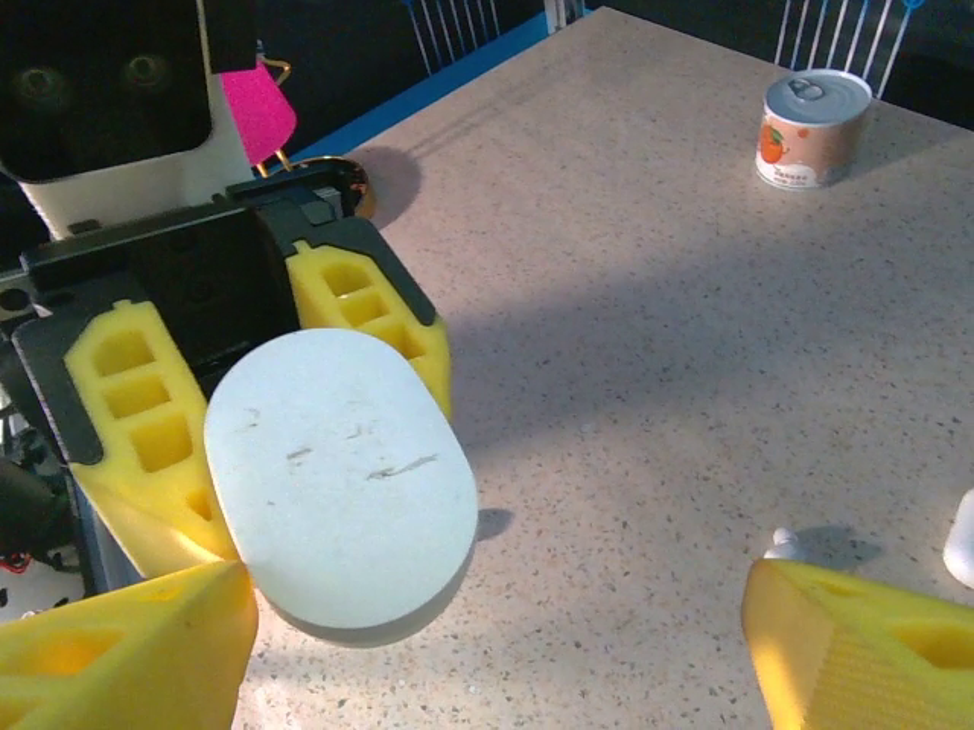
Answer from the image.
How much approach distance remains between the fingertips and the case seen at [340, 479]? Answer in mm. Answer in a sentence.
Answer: Depth-wise, along the approach, the case seen at [340, 479] lies in front of the fingers by 13mm.
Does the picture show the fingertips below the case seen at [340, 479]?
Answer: Yes.
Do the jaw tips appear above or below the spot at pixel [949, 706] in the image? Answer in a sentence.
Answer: In the image, the jaw tips are above the spot at pixel [949, 706].
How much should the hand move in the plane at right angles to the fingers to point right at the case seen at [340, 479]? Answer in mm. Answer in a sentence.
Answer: Along its own axes, the gripper should go toward the case seen at [340, 479] by 26mm to the left and 12mm up.
